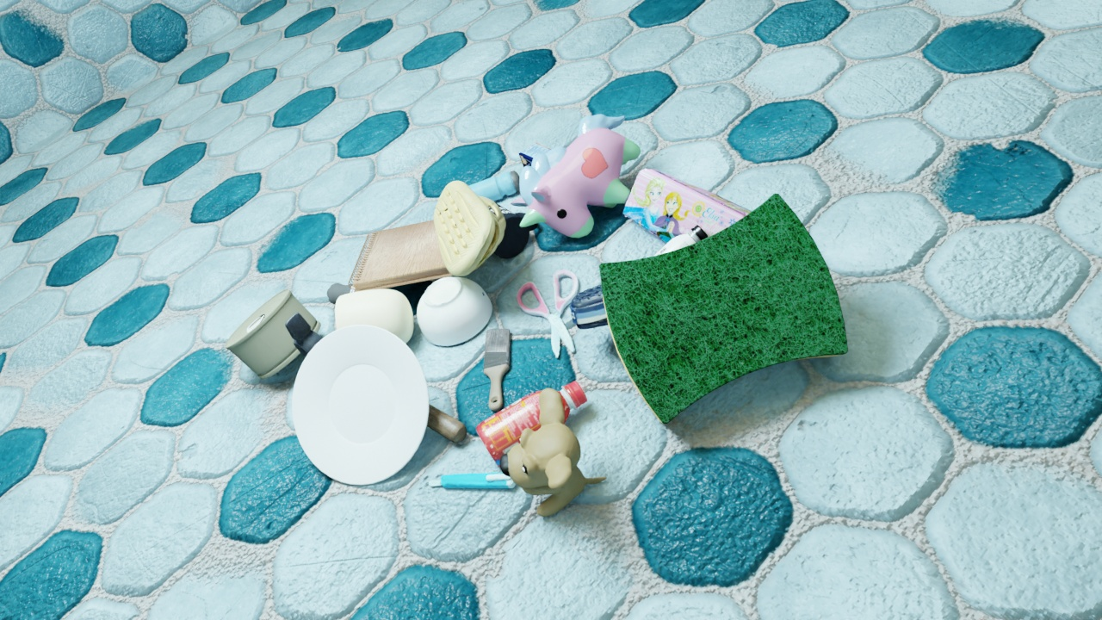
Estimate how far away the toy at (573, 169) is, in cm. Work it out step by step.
Opposite edges: (585, 117), (585, 236)
Real size parallel to the image plane ≈ 18.4 cm
Size in pixels = 236 − 117 = 119 px
Focal length ≈ 790 px
Depth = focal length × real size ÷ size in pixels = 790 × 18.4 ÷ 119 = 122.2 cm
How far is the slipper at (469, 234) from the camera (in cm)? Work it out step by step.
Opposite edges: (460, 181), (460, 276)
Real size parallel to the image plane ≈ 14.5 cm
Size in pixels = 276 − 181 = 95 px
Depth = focal length × real size ÷ size in pixels = 790 × 14.5 ÷ 95 = 120.6 cm
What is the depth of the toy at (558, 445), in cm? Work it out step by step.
Opposite edges: (542, 389), (593, 484)
Real size parallel to the image plane ≈ 12.0 cm
Size in pixels = √((593 − 542)² + (484 − 389)²) = 108 px
Depth = focal length × real size ÷ size in pixels = 790 × 12.0 ÷ 108 = 87.8 cm
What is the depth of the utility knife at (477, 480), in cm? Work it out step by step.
Opposite edges: (427, 480), (513, 481)
Real size parallel to the image plane ≈ 10.5 cm
Size in pixels = √((513 − 427)² + (481 − 480)²) = 86 px
Depth = focal length × real size ÷ size in pixels = 790 × 10.5 ÷ 86 = 96.5 cm
